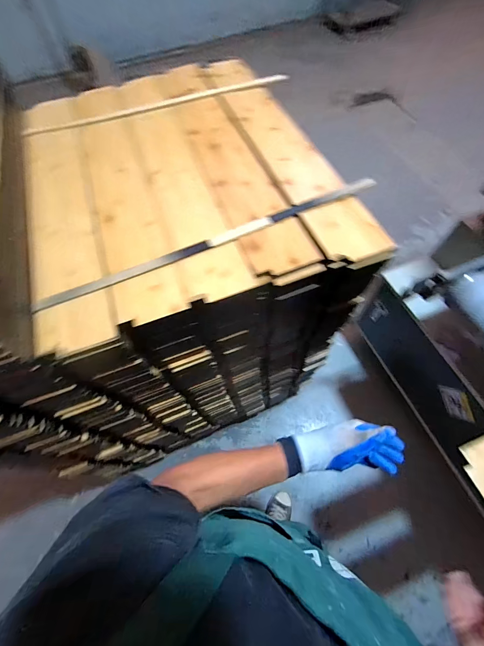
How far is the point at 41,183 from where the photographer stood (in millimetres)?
584

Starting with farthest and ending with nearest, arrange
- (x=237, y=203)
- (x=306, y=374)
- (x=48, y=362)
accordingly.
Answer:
1. (x=306, y=374)
2. (x=237, y=203)
3. (x=48, y=362)

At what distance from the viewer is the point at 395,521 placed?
47.79 inches

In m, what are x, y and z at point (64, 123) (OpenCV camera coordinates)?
(-0.423, -0.475, 0.687)

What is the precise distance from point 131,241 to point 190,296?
16.5cm

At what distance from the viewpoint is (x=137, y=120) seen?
68.7 cm

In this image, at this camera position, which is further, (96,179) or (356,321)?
(356,321)

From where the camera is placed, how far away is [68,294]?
46.3 cm

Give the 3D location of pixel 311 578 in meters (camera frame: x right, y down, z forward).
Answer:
(0.063, 0.231, 0.261)

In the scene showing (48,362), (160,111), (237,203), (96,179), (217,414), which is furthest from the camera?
(217,414)

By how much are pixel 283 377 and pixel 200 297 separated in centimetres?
66.5

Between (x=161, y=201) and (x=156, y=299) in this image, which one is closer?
(x=156, y=299)

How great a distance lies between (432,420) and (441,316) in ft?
1.440

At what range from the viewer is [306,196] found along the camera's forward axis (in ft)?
1.736

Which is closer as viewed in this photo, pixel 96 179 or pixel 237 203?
pixel 237 203

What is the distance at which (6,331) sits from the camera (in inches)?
15.27

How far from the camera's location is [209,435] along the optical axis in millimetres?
1411

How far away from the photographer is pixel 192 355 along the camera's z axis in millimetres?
600

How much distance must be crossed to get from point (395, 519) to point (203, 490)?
1.246 meters

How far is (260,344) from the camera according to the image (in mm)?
713

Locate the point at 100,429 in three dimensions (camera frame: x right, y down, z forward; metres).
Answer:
(-0.351, 0.264, 0.712)

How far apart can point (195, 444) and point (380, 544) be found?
2.939 ft

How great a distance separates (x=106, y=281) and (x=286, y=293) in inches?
11.98
